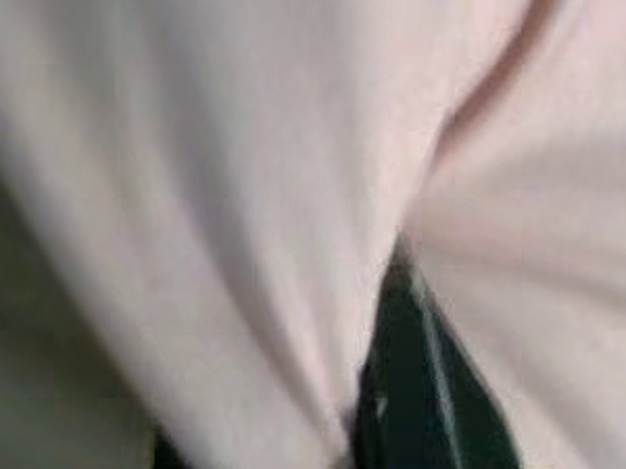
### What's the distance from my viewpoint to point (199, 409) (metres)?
Approximately 0.069 metres.

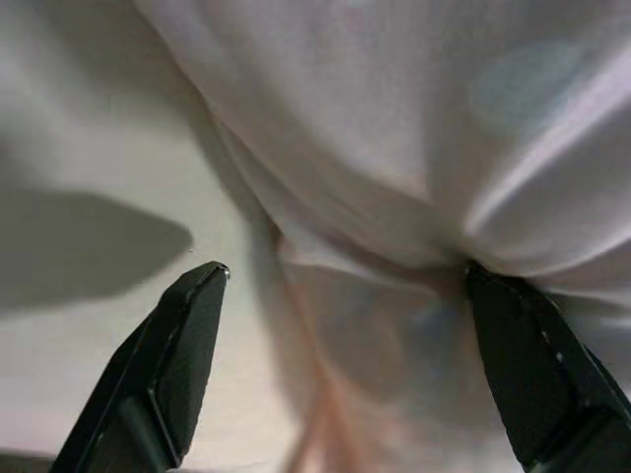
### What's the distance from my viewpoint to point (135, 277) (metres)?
Approximately 0.123 metres.

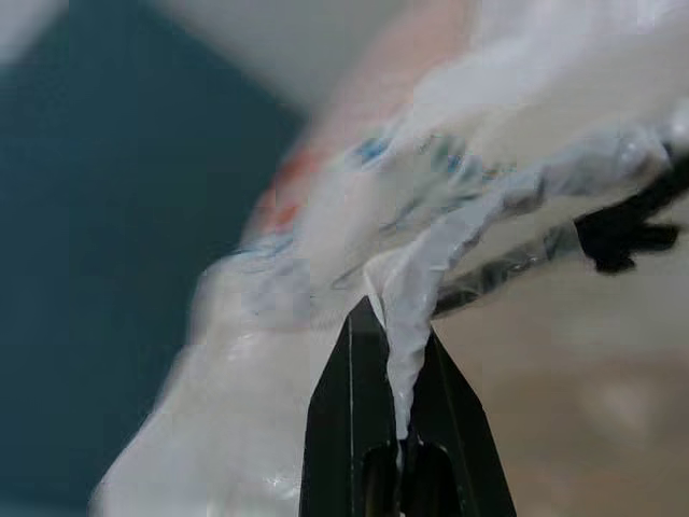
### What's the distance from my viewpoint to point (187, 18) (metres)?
Approximately 0.909 metres.

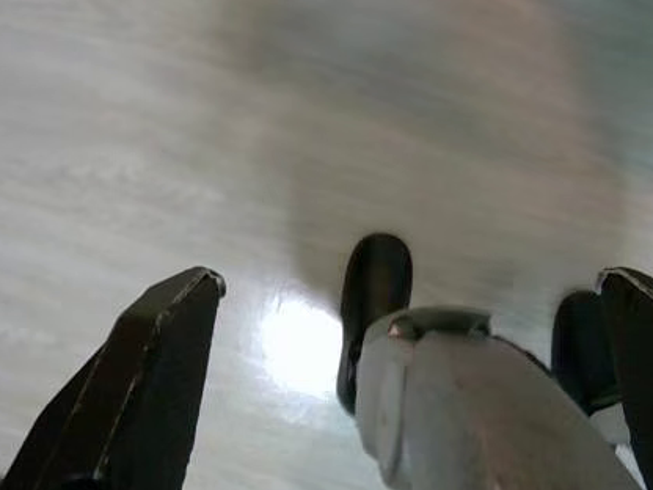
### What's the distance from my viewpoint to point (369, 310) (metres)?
Approximately 0.567 metres.

